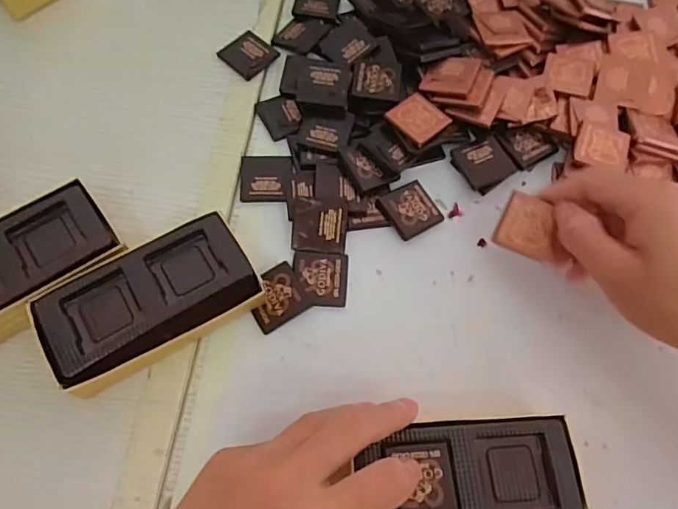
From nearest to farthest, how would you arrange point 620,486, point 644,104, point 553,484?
point 553,484
point 620,486
point 644,104

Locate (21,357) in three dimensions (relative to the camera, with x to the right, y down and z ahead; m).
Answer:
(-0.183, 0.059, 0.311)

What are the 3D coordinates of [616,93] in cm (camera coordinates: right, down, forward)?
(19.5, -11.3, 37.8)

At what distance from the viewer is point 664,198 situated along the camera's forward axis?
25.9cm

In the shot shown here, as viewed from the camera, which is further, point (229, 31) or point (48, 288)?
point (229, 31)

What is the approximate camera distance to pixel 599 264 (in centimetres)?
27.9

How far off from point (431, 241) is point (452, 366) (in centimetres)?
8.1

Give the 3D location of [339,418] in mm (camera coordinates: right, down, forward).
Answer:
(0, 74, 245)

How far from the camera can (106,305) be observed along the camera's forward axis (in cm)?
28.8

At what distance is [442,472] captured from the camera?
0.875 feet

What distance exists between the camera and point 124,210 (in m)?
0.346

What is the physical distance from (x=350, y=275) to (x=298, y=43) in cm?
18.9

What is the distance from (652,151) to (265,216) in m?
0.261

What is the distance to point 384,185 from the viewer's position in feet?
1.176

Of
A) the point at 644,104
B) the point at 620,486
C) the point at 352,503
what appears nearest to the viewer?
the point at 352,503

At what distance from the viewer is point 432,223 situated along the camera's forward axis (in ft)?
1.159

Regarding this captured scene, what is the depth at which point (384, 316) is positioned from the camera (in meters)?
0.329

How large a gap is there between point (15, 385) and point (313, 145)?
0.752 ft

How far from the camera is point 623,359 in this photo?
0.320 metres

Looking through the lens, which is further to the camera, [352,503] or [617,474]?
[617,474]

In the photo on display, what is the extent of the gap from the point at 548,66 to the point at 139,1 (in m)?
0.315

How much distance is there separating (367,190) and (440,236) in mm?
56
